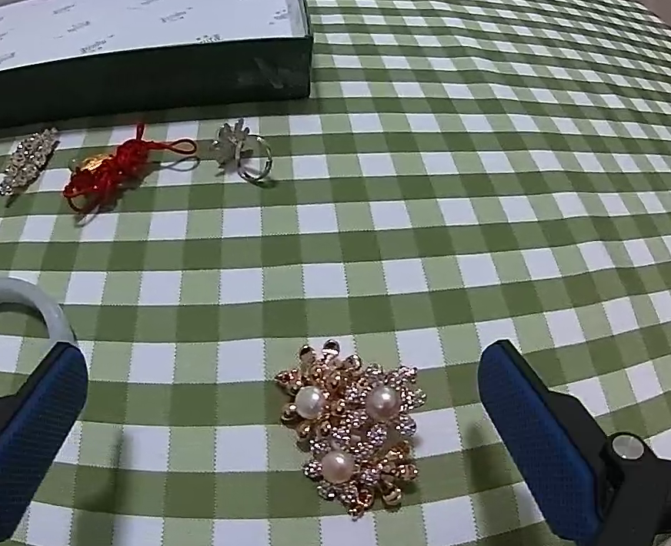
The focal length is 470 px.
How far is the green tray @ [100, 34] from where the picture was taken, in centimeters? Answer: About 26.0 cm
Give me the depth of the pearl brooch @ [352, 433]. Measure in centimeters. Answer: About 12.5 cm
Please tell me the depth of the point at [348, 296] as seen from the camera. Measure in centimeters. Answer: About 16.4 cm
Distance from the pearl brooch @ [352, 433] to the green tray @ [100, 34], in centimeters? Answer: About 29.2 cm
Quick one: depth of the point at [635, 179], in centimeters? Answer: About 21.4 cm
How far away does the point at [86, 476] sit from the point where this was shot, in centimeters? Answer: About 11.8 cm
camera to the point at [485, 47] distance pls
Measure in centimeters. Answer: About 27.8 cm
